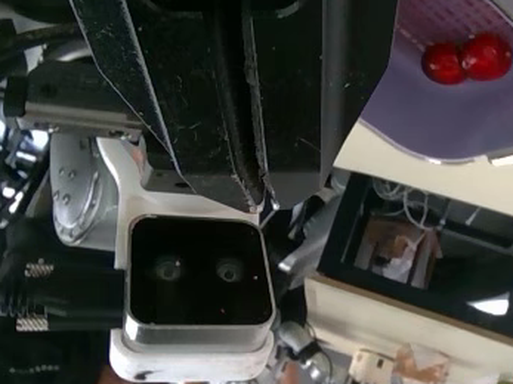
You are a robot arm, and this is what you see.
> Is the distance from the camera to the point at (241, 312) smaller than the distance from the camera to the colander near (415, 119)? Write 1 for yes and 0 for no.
1
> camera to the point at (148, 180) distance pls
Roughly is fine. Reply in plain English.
The camera is separated from the point at (148, 180) by 19 cm.
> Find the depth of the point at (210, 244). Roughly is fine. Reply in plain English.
The distance between the lens and the point at (210, 244) is 18 cm.
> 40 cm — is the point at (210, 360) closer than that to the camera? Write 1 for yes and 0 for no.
1
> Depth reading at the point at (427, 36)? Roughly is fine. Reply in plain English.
From the viewpoint of this photo, the point at (427, 36) is 38 cm away.
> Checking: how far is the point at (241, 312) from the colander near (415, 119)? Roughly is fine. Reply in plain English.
The point at (241, 312) and the colander near (415, 119) are 28 cm apart.
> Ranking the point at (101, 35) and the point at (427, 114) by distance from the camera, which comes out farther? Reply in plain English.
Of the pair the point at (101, 35) and the point at (427, 114), the one farther out is the point at (427, 114).
